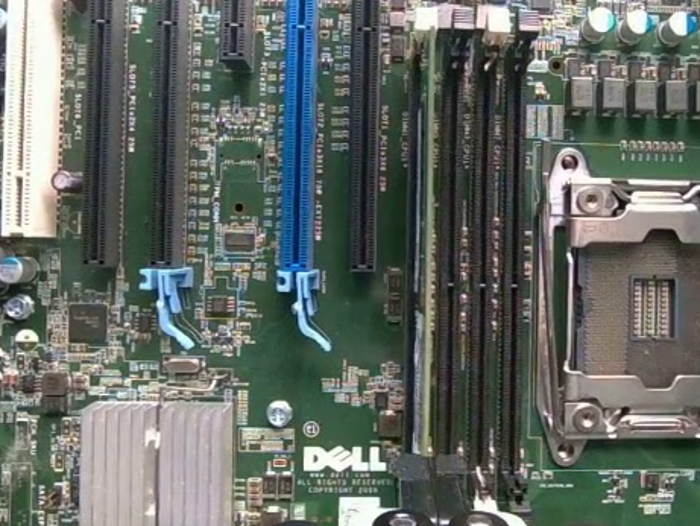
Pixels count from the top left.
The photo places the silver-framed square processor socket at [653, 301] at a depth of 19.0 cm.
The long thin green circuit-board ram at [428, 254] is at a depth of 19.1 cm.
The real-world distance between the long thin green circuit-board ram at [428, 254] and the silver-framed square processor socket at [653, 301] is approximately 7.6 cm.
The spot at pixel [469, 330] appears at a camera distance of 19.2 cm.
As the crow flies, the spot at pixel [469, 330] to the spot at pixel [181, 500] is 10.6 cm.
